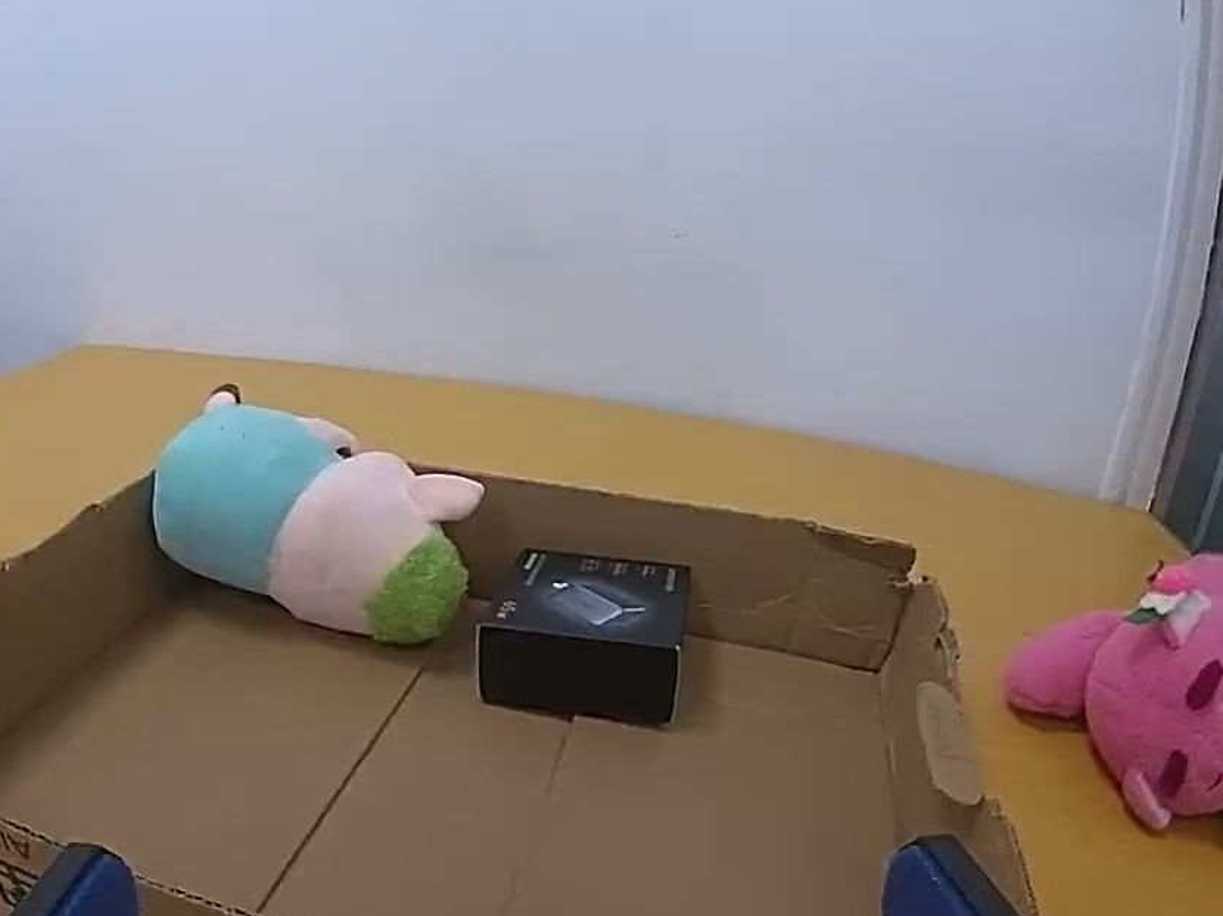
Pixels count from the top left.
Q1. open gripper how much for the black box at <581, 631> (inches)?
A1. about 3.8 inches

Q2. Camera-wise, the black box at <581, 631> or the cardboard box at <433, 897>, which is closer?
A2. the cardboard box

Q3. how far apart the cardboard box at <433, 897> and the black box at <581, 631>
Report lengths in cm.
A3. about 15.2 centimeters

